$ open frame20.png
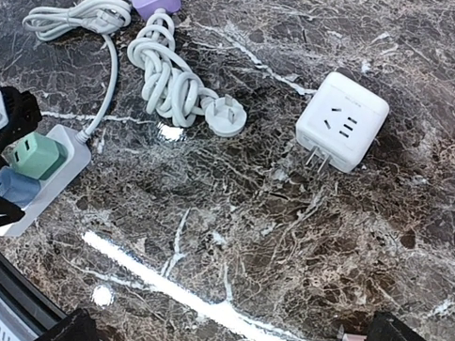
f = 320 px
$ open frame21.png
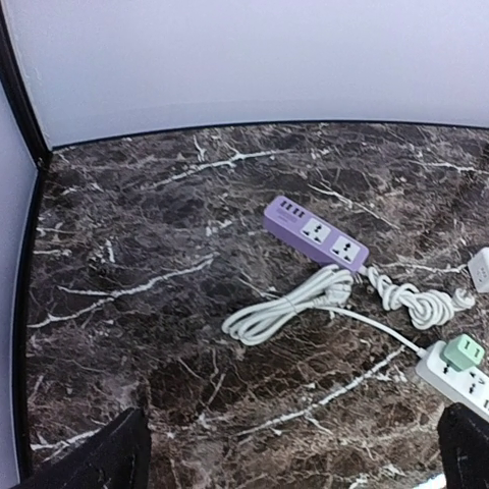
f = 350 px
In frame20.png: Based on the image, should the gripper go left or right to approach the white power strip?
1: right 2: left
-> 2: left
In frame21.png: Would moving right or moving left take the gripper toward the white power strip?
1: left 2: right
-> 2: right
